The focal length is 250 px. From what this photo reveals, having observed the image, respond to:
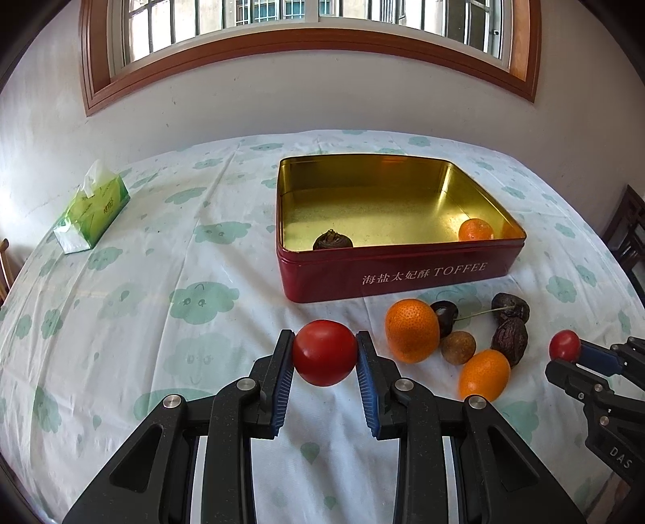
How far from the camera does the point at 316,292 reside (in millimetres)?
185

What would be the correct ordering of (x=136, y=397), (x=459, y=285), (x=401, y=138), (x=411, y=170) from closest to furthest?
(x=136, y=397)
(x=459, y=285)
(x=411, y=170)
(x=401, y=138)

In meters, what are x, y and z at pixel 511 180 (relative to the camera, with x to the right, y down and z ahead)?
(0.413, -0.205, 0.405)

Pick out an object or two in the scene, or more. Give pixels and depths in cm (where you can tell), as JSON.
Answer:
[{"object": "orange", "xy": [475, 229], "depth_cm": 21.5}, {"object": "red tomato", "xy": [325, 353], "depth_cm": 10.1}, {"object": "dark wrinkled fruit", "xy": [333, 241], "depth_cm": 21.0}, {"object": "red toffee tin", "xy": [403, 272], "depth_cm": 18.2}, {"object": "green tissue pack", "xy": [92, 209]}]

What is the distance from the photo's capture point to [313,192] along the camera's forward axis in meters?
0.307

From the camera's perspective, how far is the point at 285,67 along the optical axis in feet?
1.555

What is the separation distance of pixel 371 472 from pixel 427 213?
0.905ft

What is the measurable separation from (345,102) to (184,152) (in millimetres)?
433

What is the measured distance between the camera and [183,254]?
9.05 inches

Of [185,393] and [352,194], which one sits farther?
[352,194]

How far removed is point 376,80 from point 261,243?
59.5 centimetres

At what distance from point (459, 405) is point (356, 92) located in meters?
0.712

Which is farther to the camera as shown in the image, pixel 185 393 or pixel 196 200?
pixel 196 200

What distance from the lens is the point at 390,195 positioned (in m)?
0.307

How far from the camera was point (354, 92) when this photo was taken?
21.16 inches

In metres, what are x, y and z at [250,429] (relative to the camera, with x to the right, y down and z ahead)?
(-0.023, 0.048, 0.062)

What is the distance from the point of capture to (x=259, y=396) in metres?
0.072

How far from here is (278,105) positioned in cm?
55.0
